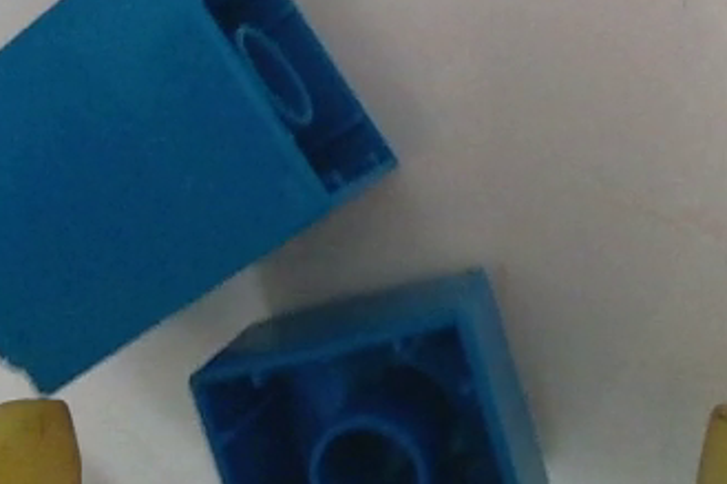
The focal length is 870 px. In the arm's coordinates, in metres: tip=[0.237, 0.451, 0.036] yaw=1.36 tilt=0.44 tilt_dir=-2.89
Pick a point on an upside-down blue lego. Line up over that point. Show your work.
Upside-down blue lego: pixel (378, 476)
Spot straight below the gripper: (390, 445)
Gap right in the image ≈ -0.002 m
Gap up in the image ≈ -0.005 m
Image right, in the arm's axes = (cos(yaw), sin(yaw)) = (cos(1.36), sin(1.36)) = (0.209, 0.978)
Image up, in the arm's axes = (-sin(yaw), cos(yaw)) = (-0.978, 0.209)
Move = gap right * image right + gap up * image up = -0.002 * (0.209, 0.978) + (-0.005) * (-0.978, 0.209) = (0.004, -0.003) m
Target = tip + move = (0.237, 0.451) + (0.004, -0.003) = (0.241, 0.448) m
Distance to move = sqrt(0.004^2 + (-0.003)^2) = 0.005 m
Lined up before the move (within 0.02 m)? 0.005 < 0.02, so yes
